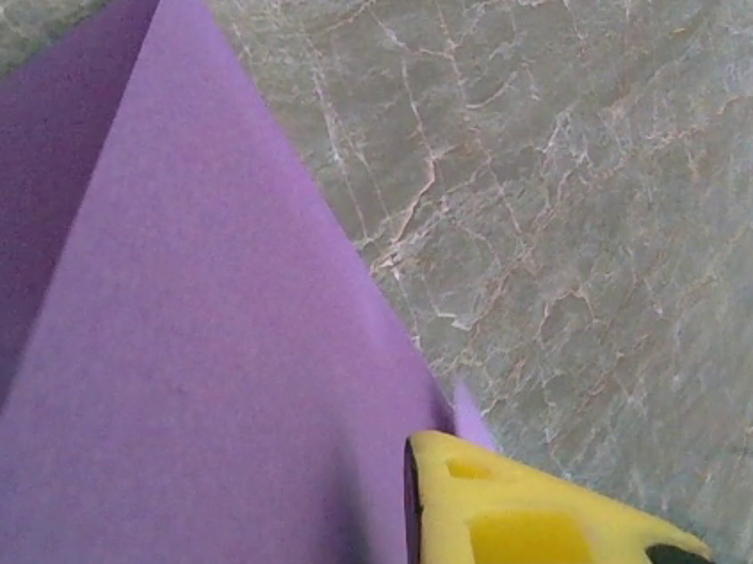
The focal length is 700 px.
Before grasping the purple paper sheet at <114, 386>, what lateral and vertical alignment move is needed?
Roughly 2.7 cm left and 2.3 cm up.
